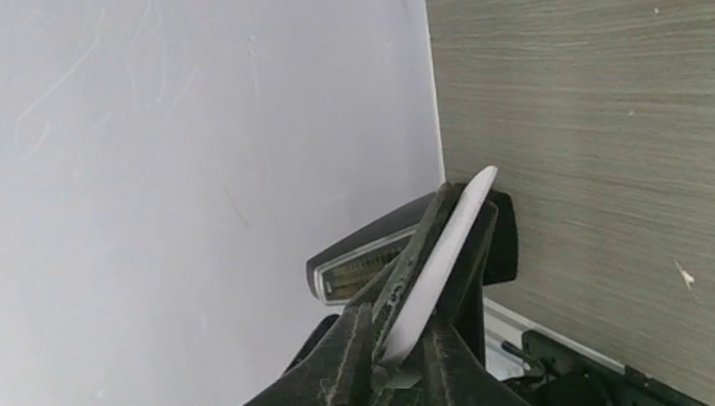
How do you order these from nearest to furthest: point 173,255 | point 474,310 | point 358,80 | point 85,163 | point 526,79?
point 474,310
point 526,79
point 85,163
point 173,255
point 358,80

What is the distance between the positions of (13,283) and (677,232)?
583 millimetres

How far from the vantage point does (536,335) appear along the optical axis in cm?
61.0

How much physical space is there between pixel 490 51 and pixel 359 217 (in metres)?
0.26

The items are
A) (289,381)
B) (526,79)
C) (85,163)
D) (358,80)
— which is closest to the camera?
(289,381)

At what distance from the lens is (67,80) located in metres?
0.60

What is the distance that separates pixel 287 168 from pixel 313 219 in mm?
67

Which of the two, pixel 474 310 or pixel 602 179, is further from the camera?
pixel 602 179

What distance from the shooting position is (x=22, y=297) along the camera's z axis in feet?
2.02

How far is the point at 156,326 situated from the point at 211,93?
24.9 centimetres

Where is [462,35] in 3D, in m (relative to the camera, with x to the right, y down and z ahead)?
(0.104, -0.161, 0.618)

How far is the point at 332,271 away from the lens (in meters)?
0.58

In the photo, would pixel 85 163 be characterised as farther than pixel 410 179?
No

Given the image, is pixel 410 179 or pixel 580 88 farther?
pixel 410 179

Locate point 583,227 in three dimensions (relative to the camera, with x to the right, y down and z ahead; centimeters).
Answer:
(19.4, 2.1, 52.5)

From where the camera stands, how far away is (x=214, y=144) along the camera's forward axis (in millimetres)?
665

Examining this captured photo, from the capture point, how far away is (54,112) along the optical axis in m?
0.60

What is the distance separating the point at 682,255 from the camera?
1.437 ft

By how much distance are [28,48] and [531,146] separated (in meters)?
0.45

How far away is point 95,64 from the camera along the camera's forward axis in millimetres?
606

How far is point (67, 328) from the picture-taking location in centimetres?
63.6

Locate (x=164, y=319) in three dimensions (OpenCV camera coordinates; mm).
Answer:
(-202, 124, 675)

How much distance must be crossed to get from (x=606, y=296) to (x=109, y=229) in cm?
47.3
